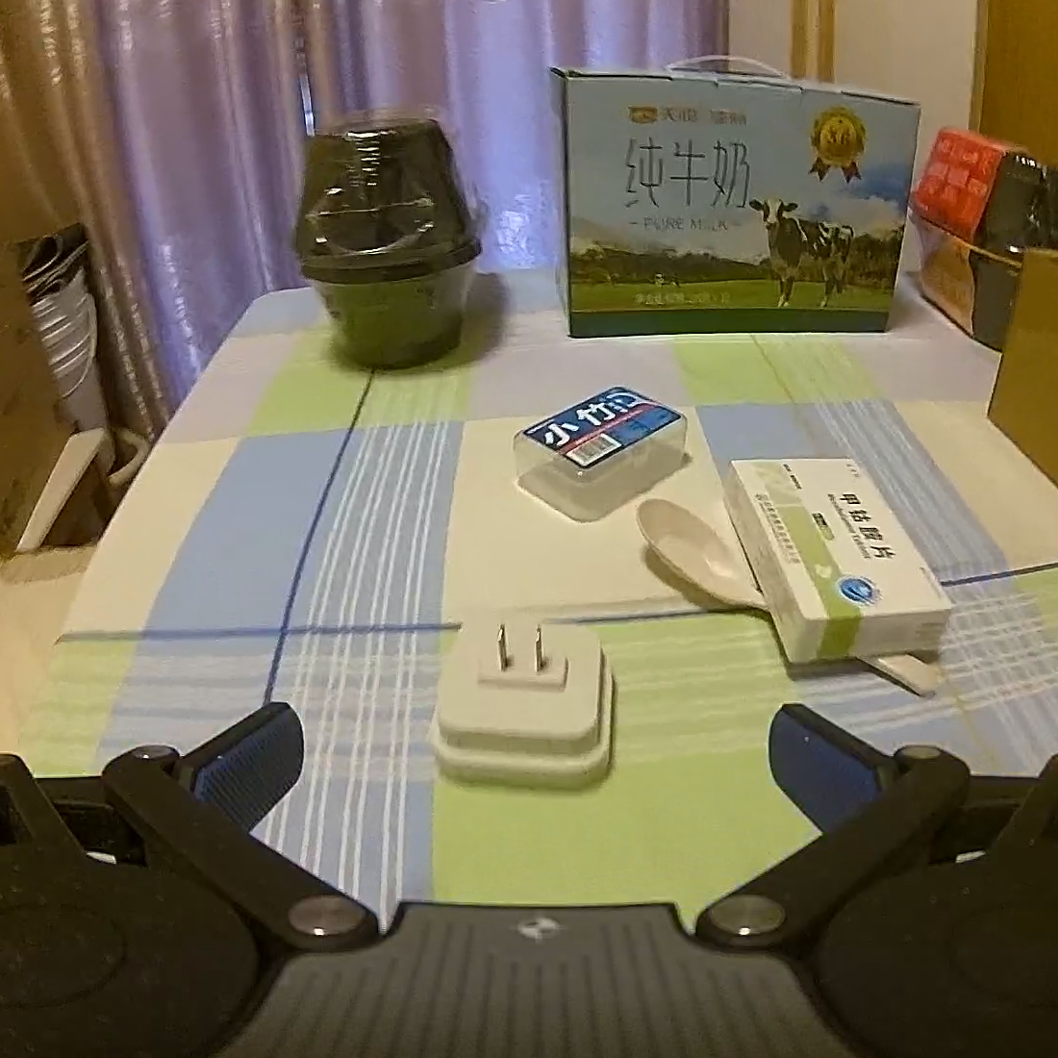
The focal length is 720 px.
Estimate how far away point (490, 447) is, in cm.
42.0
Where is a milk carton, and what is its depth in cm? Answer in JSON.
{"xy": [730, 214], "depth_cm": 47.6}
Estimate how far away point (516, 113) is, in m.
1.254
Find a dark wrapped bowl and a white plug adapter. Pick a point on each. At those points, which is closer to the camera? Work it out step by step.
Dark wrapped bowl: pixel (389, 242), depth ≈ 42.6 cm
White plug adapter: pixel (525, 709), depth ≈ 24.3 cm
Comparison: 24.3 < 42.6
Answer: white plug adapter
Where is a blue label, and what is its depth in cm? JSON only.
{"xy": [605, 454], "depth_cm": 35.7}
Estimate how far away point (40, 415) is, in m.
1.042
